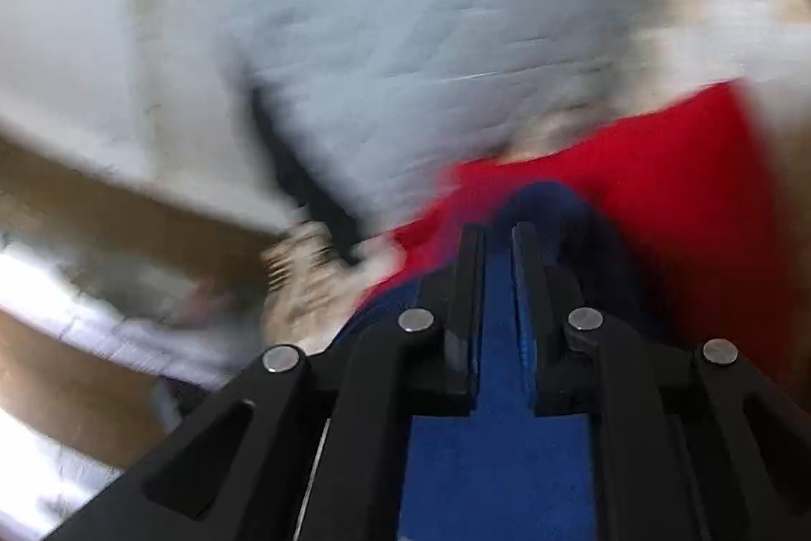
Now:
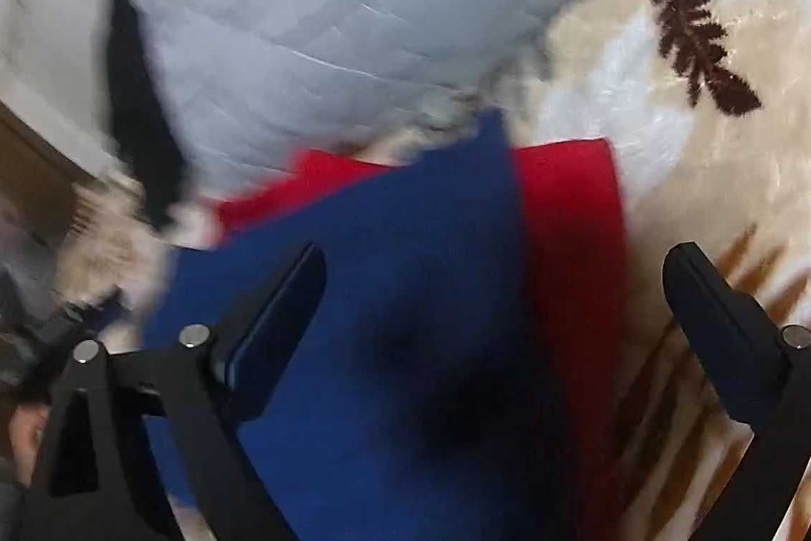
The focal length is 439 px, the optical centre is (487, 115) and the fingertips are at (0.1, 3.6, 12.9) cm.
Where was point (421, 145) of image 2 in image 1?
[575, 127]
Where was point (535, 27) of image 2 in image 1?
out of view
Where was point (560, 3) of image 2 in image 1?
out of view
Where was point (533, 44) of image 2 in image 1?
out of view
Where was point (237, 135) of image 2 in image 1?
[391, 164]
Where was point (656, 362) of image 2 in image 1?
out of view
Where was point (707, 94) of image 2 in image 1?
out of view
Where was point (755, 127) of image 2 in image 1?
out of view
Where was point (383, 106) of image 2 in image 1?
[514, 100]
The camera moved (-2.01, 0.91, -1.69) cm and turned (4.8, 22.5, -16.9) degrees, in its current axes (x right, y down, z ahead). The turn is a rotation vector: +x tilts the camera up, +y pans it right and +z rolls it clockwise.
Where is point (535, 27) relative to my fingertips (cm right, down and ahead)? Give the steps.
Same point in image 1: out of view, so can't triangulate
Depth ≈ 25.6 cm
Right of the camera ≈ 2.8 cm
Down from the camera ≈ -5.3 cm
From the fingertips = (right, down, depth) - fingertips = (2.8, -5.3, 25.6) - (0.1, 3.6, 12.9) = (2.7, -8.9, 12.7) cm
Between the fingers? no
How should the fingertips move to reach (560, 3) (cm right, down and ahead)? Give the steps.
Same point in image 1: out of view, so can't triangulate
Depth ≈ 25.2 cm
Right of the camera ≈ 4.4 cm
Down from the camera ≈ -6.7 cm
From the fingertips = (right, down, depth) - fingertips = (4.4, -6.7, 25.2) - (0.1, 3.6, 12.9) = (4.3, -10.3, 12.3) cm
Between the fingers? no
